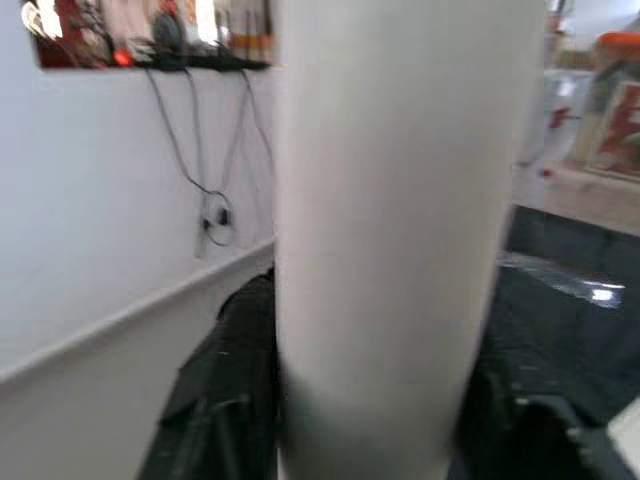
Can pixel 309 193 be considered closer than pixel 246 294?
Yes

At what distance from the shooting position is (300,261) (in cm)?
6.1

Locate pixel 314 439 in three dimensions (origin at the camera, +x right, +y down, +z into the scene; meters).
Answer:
(-0.002, 0.035, 0.069)

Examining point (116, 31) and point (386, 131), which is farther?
point (116, 31)

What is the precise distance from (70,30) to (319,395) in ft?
3.649

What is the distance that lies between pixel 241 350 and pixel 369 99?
43mm

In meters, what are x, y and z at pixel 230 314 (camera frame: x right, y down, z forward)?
(-0.017, 0.015, 0.075)

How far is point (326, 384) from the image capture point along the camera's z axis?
64 millimetres

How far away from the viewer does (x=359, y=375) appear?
0.062 meters

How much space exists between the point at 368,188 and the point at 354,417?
37mm

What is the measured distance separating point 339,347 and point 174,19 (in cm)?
120.2

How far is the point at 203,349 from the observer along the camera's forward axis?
68 millimetres

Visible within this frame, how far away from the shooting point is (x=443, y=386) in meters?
0.063

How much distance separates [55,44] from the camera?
876 millimetres

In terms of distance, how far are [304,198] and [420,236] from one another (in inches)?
0.68

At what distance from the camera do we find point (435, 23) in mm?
51

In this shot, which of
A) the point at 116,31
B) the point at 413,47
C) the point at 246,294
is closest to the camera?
the point at 413,47

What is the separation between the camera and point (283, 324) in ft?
0.216

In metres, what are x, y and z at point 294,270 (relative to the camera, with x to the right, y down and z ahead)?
(-0.004, 0.005, 0.062)

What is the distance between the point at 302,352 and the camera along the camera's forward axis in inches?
2.52

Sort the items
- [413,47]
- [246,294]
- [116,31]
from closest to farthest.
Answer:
1. [413,47]
2. [246,294]
3. [116,31]

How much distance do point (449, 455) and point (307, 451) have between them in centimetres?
2.5

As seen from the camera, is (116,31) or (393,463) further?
(116,31)
